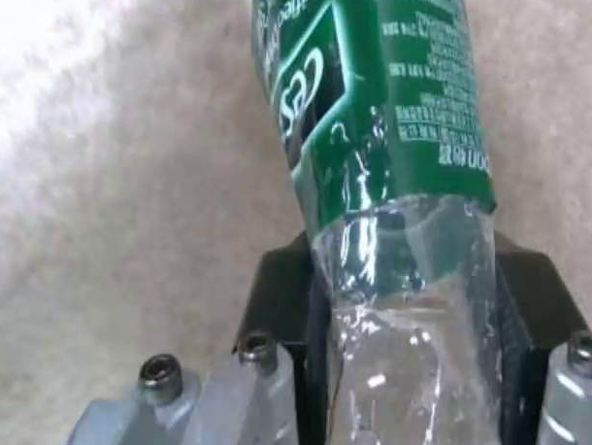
**Question:** camera to the spot at column 71, row 309 longer than camera to the spot at column 57, row 115? Reply YES or NO.
**Answer:** NO

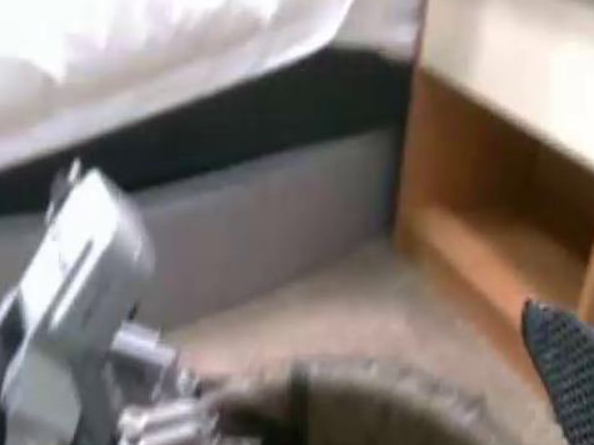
**Question:** camera to the spot at column 559, row 158 longer than camera to the spot at column 238, row 150? Reply YES or NO.
**Answer:** YES

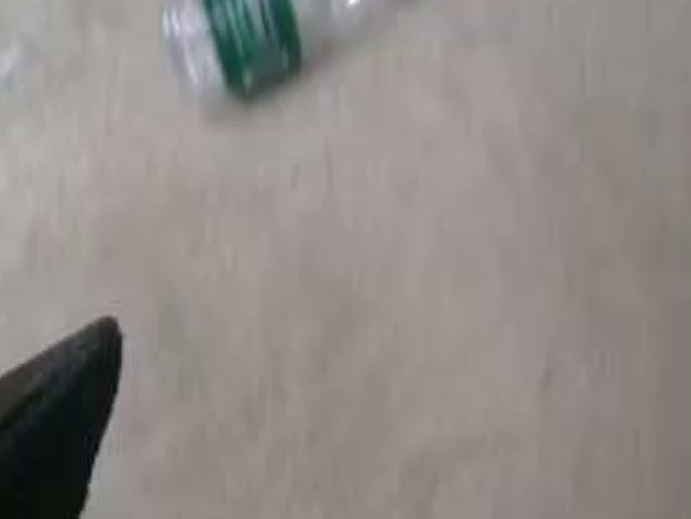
**Question:** camera to the spot at column 317, row 316 longer than camera to the spot at column 643, row 489? Reply YES or NO.
**Answer:** YES

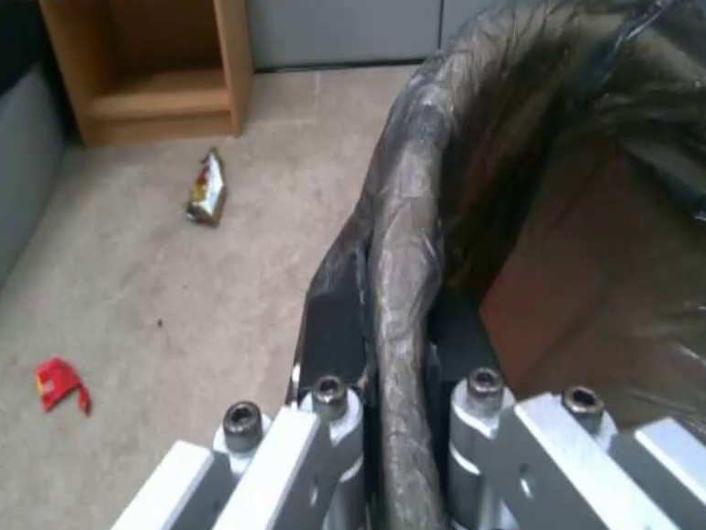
**Question:** camera to the spot at column 86, row 0 longer than camera to the spot at column 36, row 507? Reply YES or NO.
**Answer:** YES

